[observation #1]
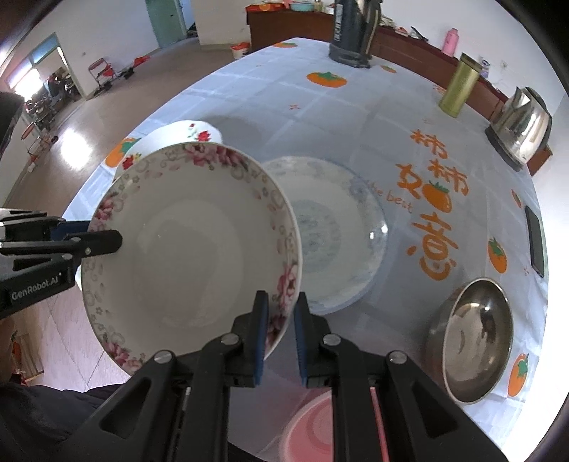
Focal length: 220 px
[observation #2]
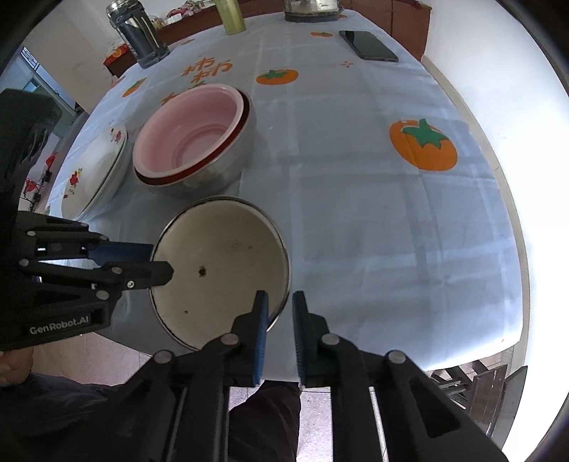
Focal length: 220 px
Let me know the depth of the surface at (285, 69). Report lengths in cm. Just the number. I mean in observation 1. 39.7
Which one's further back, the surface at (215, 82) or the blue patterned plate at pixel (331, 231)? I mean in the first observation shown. surface at (215, 82)
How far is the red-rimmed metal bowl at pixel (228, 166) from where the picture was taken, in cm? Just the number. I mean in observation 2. 16.1
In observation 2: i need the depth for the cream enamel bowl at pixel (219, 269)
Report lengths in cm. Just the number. 18.1
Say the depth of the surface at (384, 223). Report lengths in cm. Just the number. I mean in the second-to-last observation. 19.3
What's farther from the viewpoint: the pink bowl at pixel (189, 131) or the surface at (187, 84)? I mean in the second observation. surface at (187, 84)
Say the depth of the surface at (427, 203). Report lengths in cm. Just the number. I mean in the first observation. 24.2
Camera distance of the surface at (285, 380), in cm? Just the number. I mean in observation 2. 14.6
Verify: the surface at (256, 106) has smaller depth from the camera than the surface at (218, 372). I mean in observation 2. No.
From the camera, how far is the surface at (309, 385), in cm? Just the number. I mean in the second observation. 6.7
